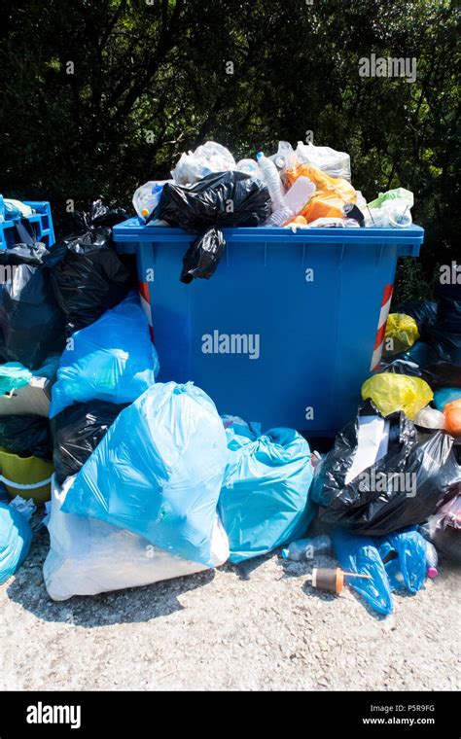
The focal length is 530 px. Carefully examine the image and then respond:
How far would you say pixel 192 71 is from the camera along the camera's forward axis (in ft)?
17.6

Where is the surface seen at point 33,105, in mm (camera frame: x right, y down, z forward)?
(-1761, -2362, 4703)

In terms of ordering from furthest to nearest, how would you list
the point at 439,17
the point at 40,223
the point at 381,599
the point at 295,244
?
the point at 439,17 > the point at 40,223 > the point at 295,244 > the point at 381,599

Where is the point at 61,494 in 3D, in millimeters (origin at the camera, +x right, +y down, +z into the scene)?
(-755, 559, 2354)

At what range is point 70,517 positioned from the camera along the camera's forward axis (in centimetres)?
226

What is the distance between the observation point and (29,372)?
281 cm

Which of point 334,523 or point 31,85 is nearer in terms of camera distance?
point 334,523

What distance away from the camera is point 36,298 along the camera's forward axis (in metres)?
2.92

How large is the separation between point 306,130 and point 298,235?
361 cm

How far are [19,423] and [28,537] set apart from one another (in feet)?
1.99

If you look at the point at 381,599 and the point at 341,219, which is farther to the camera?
the point at 341,219

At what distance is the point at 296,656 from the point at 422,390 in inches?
62.3

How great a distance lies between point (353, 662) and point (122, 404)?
1.50 metres

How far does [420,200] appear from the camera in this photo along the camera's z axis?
5.44 meters

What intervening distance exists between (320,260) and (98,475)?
61.3 inches

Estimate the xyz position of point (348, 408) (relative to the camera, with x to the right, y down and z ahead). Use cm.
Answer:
(70, 23, 311)

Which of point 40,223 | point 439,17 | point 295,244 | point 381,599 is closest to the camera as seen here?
point 381,599

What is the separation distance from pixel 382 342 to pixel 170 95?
13.2ft

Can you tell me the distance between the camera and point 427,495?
2455 millimetres

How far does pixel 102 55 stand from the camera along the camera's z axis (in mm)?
5406

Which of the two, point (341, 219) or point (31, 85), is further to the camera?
point (31, 85)

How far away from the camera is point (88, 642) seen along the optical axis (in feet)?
6.83

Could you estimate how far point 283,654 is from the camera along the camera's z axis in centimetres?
203
